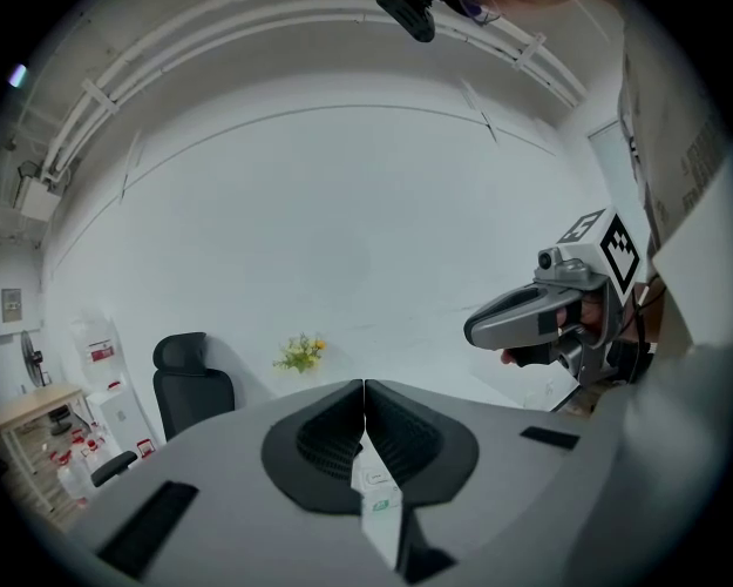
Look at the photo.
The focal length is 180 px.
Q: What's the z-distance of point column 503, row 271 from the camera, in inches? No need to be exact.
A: About 29 inches
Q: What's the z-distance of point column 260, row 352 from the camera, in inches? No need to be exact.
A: About 25 inches
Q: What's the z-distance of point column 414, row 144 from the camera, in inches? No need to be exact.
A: About 27 inches
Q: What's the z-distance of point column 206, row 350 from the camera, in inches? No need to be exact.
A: About 23 inches
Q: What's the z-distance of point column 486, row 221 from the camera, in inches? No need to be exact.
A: About 29 inches
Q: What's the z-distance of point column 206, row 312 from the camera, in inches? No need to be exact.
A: About 24 inches
